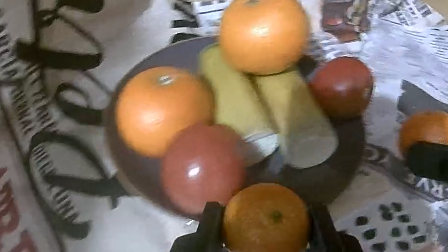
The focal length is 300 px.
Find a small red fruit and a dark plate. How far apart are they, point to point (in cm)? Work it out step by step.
Small red fruit: pixel (341, 86), depth ≈ 20.7 cm
Dark plate: pixel (320, 183), depth ≈ 19.3 cm
Gap in the image plane ≈ 6.9 cm
Depth gap = 20.7 - 19.3 = 1.4 cm
Straight-line distance = √(gap in the image plane² + depth gap²) = √(6.9² + 1.4²) = 7.0 cm
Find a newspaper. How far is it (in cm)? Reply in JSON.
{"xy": [26, 207], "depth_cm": 15.3}
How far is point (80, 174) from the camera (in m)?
0.18
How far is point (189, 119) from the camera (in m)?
0.17
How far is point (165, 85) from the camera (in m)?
0.17
